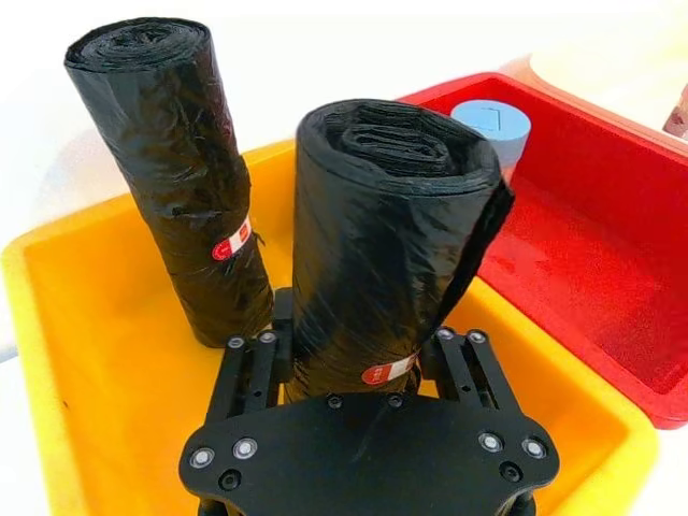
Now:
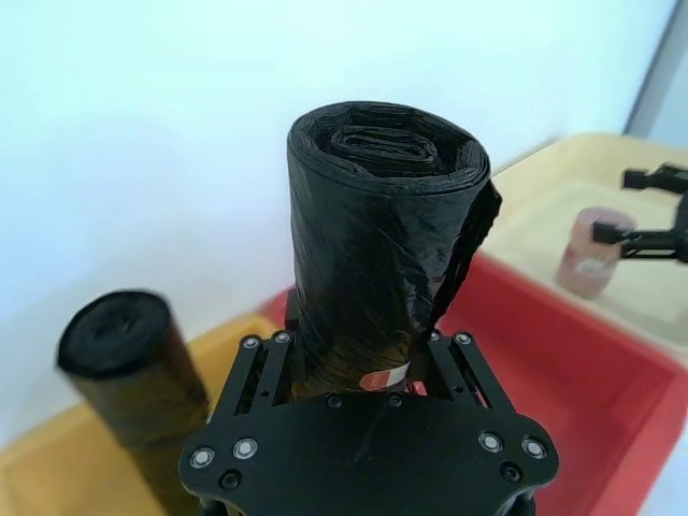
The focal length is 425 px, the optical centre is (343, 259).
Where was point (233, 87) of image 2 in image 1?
out of view
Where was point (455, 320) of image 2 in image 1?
[521, 188]
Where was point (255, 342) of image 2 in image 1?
on the gripper
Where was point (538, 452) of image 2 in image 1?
on the gripper
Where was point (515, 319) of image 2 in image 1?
[598, 180]
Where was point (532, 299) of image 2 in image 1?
[626, 150]
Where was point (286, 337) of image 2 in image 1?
on the gripper
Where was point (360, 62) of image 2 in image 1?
out of view
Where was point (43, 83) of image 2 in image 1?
out of view
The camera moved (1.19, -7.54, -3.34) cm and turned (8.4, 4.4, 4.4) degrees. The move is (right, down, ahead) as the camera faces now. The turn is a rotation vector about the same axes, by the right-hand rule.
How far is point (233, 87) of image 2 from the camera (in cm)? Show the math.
Match in image 1: out of view, so can't triangulate
Depth by eye ≈ 23.0 cm
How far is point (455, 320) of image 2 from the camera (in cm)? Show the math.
Match in image 1: (521, 188)
Lens distortion: small
Corrected for the turn = (521, 188) rotated by (-8.4, -4.4, -4.4) degrees = (478, 240)
Shift in y = 240 − 320 = -80 px
Pixels from centre = 240 − 259 = -19 px
Depth = (focal length × move down − pixels from centre × move ahead) ÷ shift = (425 × (-7.54) − (-19) × (-3.34)) ÷ (-80) = (-3204.5 − 63.46) ÷ (-80) = -3267.96 ÷ (-80) = 40.8 cm
